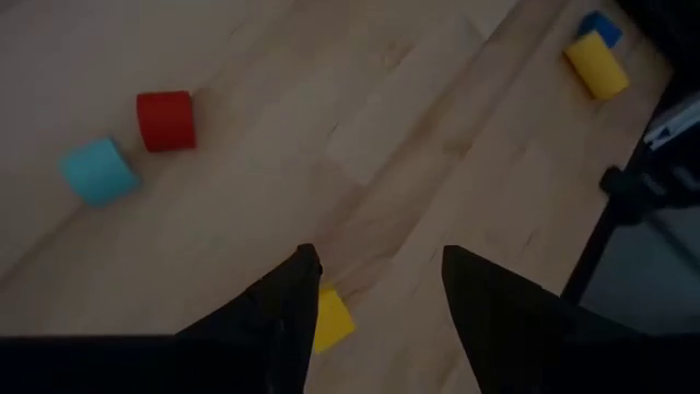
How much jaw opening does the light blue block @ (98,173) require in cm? 3.3
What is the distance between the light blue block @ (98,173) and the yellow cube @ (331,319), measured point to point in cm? 16.5
